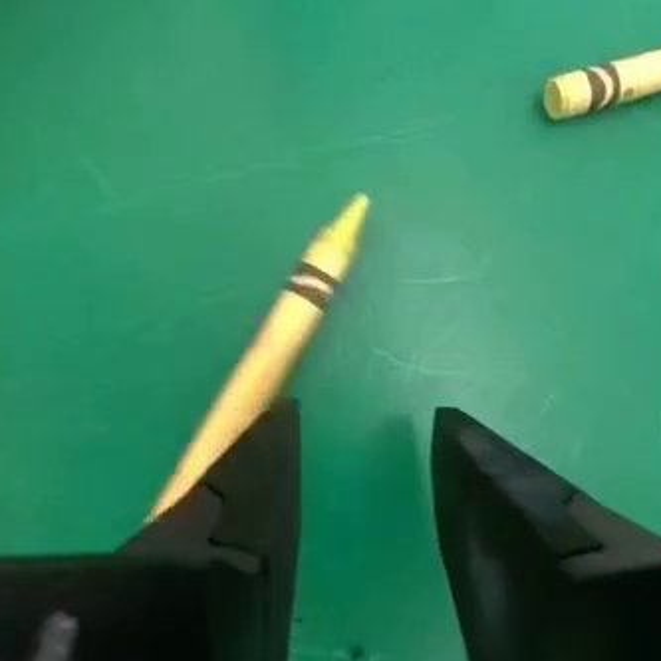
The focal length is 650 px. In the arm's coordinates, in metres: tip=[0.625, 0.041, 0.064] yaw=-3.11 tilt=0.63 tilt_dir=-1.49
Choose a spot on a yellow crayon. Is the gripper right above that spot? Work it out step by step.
Yellow crayon: at (270, 344)
Spot straight below the gripper: (365, 447)
Gap right in the image ≈ -0.018 m
Gap up in the image ≈ 0.020 m
Image right, in the arm's axes = (cos(yaw), sin(yaw)) = (cos(-3.11), sin(-3.11)) = (-1.000, -0.032)
Image up, in the arm's axes = (-sin(yaw), cos(yaw)) = (0.032, -1.000)
Move = gap right * image right + gap up * image up = -0.018 * (-1.000, -0.032) + 0.020 * (0.032, -1.000) = (0.019, -0.019) m
New position = tip + move = (0.625, 0.041) + (0.019, -0.019) = (0.644, 0.022) m
Length of the move = sqrt(0.019^2 + (-0.019)^2) = 0.027 m
Lined up (within 0.02 m)? 0.027 >= 0.02, so no
